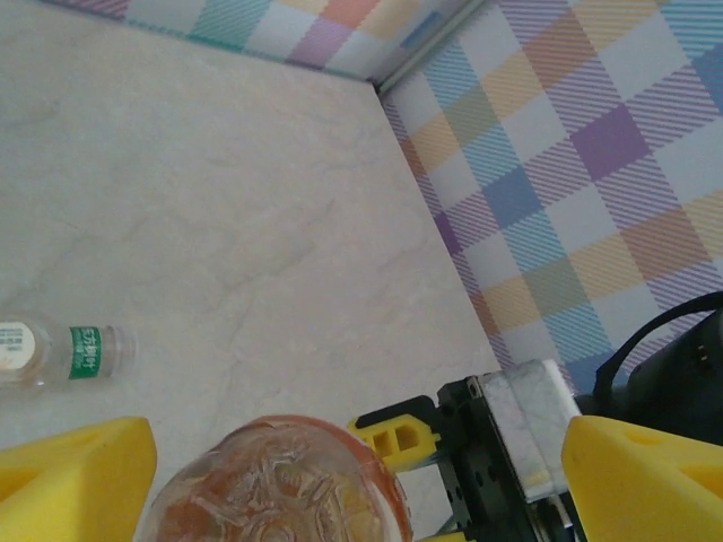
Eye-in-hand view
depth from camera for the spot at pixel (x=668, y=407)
Maybe 187 millimeters.
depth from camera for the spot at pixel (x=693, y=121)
Maybe 618 millimeters.
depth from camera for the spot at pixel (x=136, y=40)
Maybe 532 millimeters.
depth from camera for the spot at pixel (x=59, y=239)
Maybe 389 millimeters.
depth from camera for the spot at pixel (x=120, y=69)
Maybe 500 millimeters.
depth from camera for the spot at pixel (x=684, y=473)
Maybe 67 millimeters.
